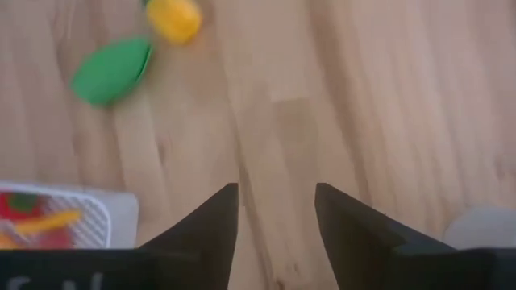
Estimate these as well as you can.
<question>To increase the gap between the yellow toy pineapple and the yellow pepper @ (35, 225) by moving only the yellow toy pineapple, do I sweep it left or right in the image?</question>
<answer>right</answer>
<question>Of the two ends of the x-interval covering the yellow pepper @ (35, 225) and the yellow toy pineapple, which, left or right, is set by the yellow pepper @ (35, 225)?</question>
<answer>left</answer>
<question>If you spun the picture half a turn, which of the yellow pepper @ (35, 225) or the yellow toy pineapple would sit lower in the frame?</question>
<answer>the yellow toy pineapple</answer>
